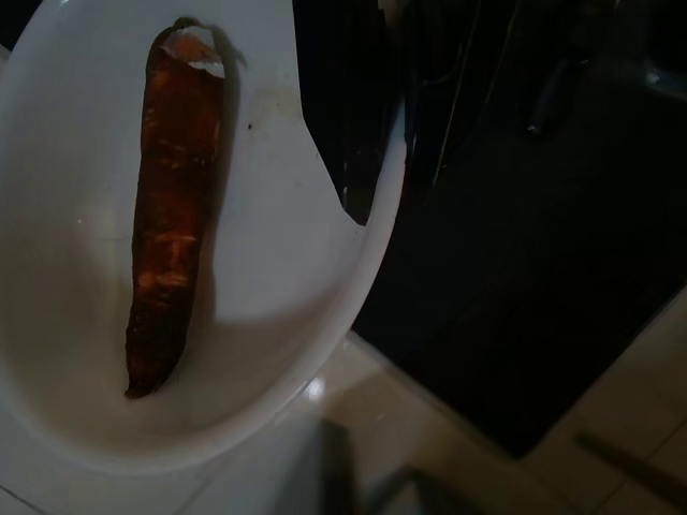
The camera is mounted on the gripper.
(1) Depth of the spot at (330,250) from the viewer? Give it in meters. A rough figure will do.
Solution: Roughly 0.12 m.
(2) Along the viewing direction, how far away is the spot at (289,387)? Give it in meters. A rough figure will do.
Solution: It's 0.09 m away.
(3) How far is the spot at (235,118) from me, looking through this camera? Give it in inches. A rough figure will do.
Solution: Looks like 6 in.
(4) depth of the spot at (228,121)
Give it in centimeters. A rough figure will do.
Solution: Roughly 15 cm.
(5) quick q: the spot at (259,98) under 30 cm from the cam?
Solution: Yes
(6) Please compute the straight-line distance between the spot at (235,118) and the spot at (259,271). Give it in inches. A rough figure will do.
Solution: approx 2 in
